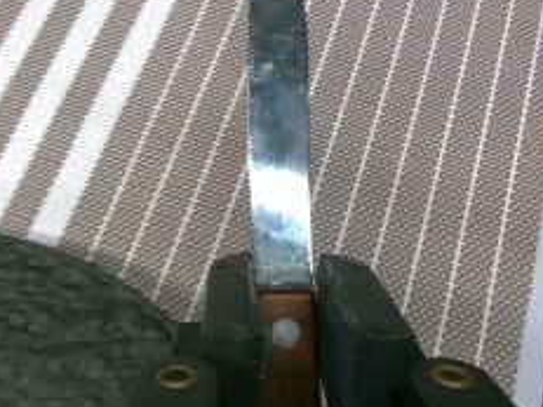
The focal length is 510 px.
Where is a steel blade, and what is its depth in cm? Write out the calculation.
Position in the image: (276, 31)
Opposite edges: (249, 136), (305, 135)
Apparent size = sqrt((305 - 249)^2 + (136 - 135)^2) = 56 px
Physical size ≈ 1.1 cm
Distance from the camera = focal length * physical size / apparent size = 510 * 1.1 / 56 = 10.0 cm
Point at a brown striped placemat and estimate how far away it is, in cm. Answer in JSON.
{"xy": [22, 109], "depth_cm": 18.7}
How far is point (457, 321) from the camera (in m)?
0.162
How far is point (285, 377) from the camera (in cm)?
8.8
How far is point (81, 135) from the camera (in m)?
0.183
